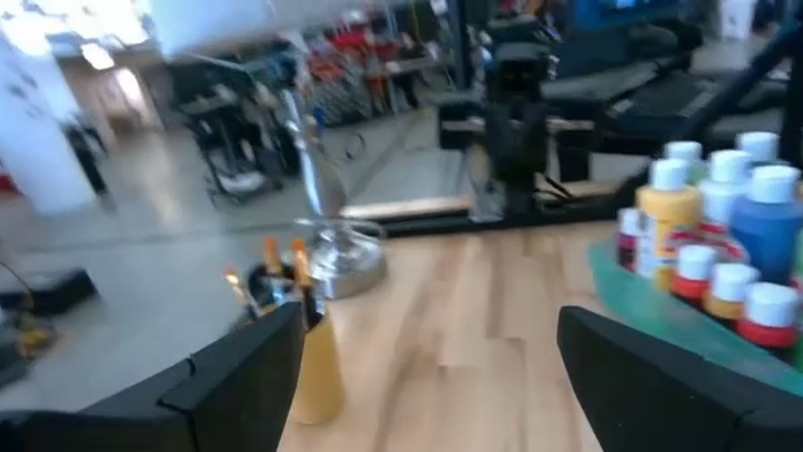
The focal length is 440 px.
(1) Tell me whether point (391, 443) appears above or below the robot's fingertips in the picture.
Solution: Below.
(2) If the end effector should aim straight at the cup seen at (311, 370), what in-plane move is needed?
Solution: Left by 84 millimetres / down by 183 millimetres.
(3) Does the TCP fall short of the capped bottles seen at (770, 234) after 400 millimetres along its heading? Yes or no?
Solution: No.
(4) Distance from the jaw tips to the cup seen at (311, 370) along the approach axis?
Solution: 233 millimetres.
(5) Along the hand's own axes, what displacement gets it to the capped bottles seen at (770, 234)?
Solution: Right by 287 millimetres / down by 52 millimetres / forward by 227 millimetres.
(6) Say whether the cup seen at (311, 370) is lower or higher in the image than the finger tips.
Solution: Lower.
